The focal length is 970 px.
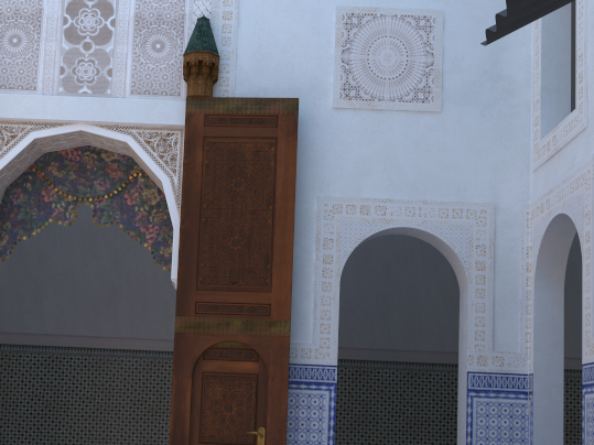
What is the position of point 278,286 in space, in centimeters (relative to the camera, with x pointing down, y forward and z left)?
(32, 477, 9)

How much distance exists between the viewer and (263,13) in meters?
5.20

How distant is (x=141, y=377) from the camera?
6.98 m

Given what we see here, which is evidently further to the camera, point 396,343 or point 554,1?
point 396,343

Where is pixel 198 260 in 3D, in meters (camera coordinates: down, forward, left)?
(0.19, 4.81, 0.49)

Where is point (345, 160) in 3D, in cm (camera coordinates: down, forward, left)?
(-31, 506, -24)

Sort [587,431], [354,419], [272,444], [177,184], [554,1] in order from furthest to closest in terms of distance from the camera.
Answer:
[354,419], [177,184], [272,444], [587,431], [554,1]

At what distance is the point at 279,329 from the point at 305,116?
1143mm

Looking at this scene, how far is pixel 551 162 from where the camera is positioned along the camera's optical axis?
482 centimetres

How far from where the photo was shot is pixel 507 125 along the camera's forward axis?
5.17 m

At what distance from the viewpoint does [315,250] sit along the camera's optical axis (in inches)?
195

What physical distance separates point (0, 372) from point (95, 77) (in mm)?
2858

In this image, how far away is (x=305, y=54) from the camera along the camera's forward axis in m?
5.17

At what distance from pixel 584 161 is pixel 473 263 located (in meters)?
0.86

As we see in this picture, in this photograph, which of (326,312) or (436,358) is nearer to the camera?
(326,312)

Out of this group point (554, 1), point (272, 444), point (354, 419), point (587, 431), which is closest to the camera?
point (554, 1)

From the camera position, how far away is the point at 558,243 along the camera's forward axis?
4867mm

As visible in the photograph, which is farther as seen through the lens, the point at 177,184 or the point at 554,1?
the point at 177,184

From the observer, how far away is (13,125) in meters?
4.98

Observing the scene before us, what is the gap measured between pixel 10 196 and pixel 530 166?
9.01 ft

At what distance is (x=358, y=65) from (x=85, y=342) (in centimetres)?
312

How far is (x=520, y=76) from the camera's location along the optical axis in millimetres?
5230

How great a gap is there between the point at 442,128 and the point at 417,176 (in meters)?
0.29
